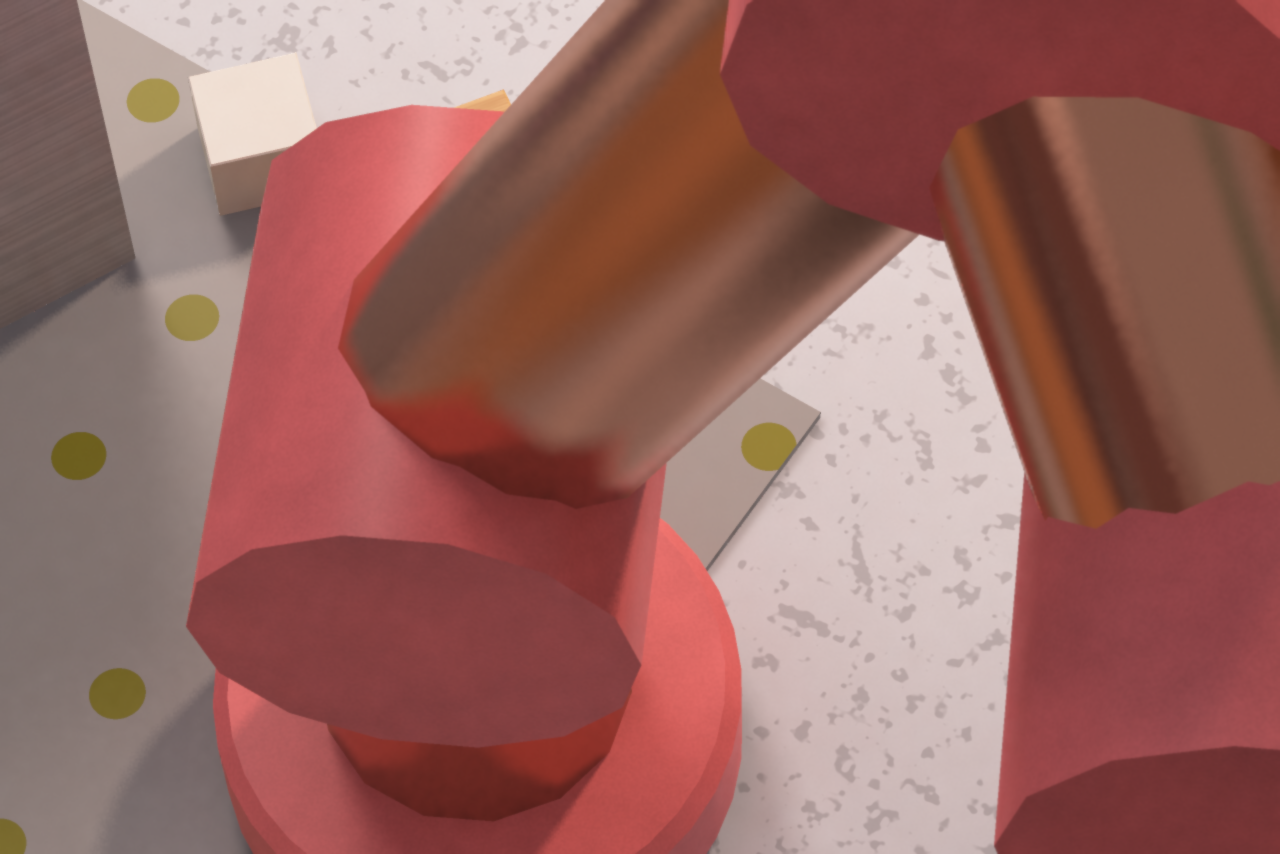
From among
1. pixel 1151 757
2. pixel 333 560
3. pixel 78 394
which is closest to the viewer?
pixel 1151 757

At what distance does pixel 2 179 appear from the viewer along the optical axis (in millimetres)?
1186

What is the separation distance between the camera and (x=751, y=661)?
1188 millimetres

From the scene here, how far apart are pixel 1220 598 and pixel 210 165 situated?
49.5cm

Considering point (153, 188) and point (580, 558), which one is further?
point (153, 188)

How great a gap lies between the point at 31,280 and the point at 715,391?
0.340 m

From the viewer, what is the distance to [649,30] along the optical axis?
34.30 inches

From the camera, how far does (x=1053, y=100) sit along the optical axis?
797mm

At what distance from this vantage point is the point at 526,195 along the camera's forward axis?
3.010ft

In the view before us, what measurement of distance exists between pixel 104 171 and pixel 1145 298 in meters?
0.467

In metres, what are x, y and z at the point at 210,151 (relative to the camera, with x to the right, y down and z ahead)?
(-0.114, -0.073, 1.235)

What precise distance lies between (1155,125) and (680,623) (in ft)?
1.240

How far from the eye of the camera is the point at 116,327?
1.239 meters

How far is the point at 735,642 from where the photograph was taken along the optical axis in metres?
1.153

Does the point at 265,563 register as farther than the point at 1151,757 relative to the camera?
Yes

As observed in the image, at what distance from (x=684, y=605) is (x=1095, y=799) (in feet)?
1.162

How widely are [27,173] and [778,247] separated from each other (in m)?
0.361

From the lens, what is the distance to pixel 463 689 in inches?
40.40

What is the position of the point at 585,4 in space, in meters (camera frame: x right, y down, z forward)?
(-0.015, -0.118, 1.290)

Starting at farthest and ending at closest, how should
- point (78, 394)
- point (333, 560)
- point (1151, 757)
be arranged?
point (78, 394) → point (333, 560) → point (1151, 757)

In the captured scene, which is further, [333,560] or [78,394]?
[78,394]

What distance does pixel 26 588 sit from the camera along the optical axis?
1.200 m

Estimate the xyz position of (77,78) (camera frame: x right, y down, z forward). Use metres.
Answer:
(-0.142, -0.088, 1.170)
